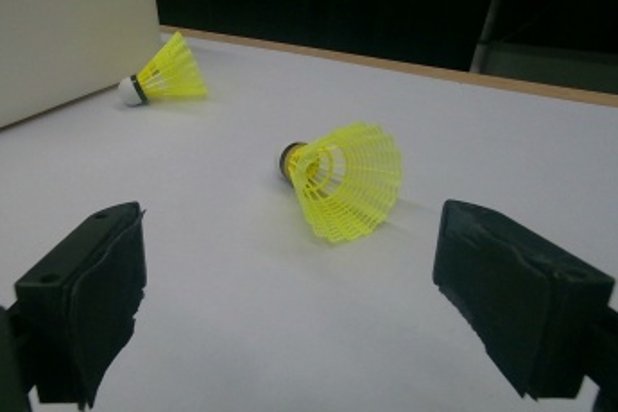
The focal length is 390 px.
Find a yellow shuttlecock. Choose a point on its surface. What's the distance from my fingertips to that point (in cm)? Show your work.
Where the fingertips would meet: at (288, 219), depth ≈ 11.2 cm
Yellow shuttlecock: at (341, 169), depth ≈ 25.5 cm
Ahead = object depth − fingertip depth = 25.5 − 11.2 = 14.3 cm
Right of the fingertips ≈ 4.6 cm
Down from the fingertips ≈ -2.5 cm
Total distance = √(ahead² + right² + down²) = √(14.3² + 4.6² + (-2.5)²) = 15.2 cm
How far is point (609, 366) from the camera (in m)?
0.06
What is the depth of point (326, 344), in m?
0.16
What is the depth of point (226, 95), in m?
0.39
